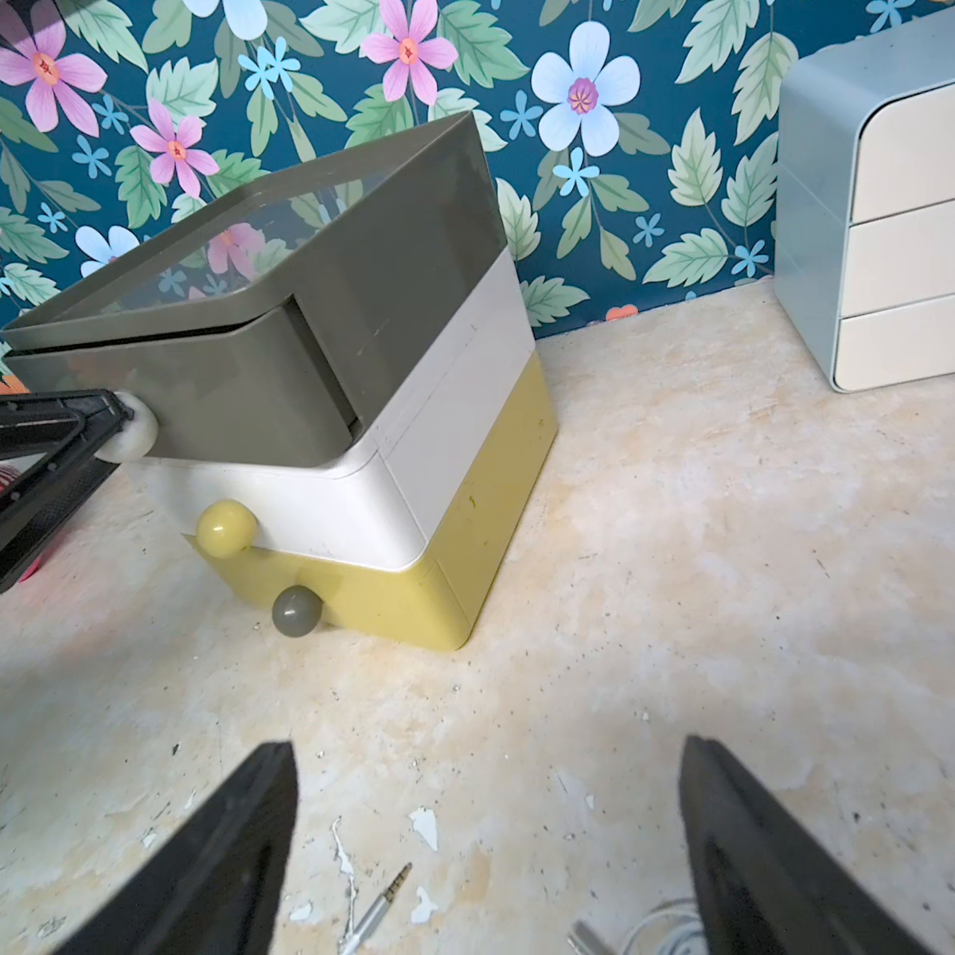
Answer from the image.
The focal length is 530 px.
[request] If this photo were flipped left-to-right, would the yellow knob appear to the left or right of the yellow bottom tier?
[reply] right
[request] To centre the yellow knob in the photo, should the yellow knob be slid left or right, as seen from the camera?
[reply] right
